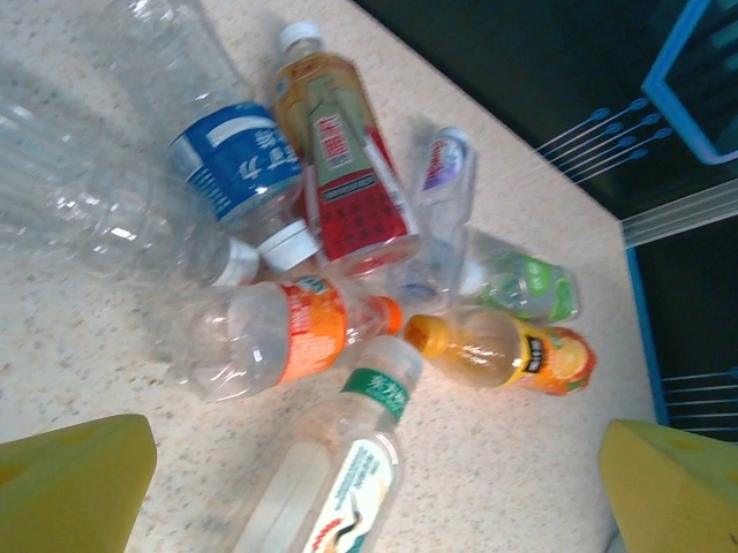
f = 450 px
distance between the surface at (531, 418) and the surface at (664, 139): 43.3 cm
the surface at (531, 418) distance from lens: 42.6 cm
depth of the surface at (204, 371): 19.9 cm
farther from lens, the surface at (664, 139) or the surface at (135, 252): the surface at (664, 139)
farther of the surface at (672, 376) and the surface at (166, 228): the surface at (672, 376)
